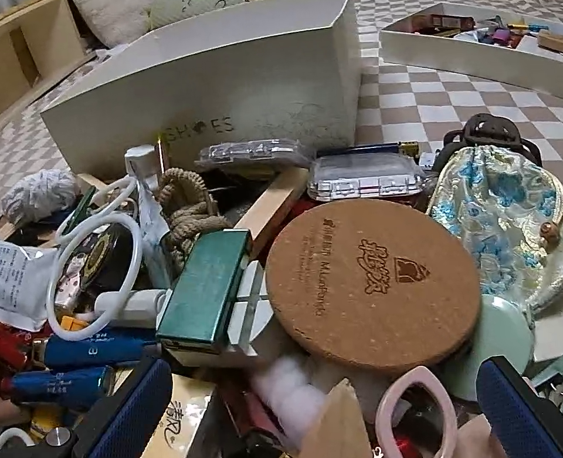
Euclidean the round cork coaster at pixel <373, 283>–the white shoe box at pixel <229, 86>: 190 mm
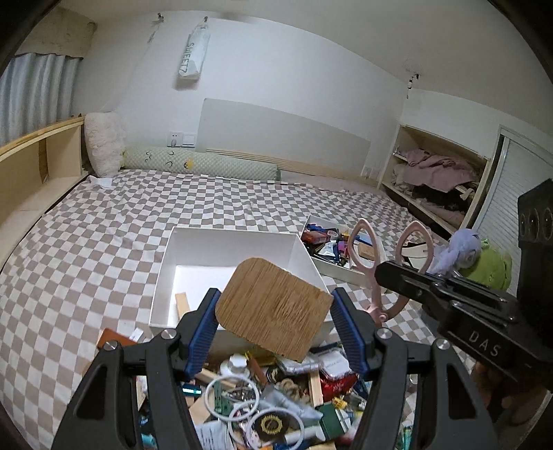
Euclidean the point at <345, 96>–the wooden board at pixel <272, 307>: 1441 mm
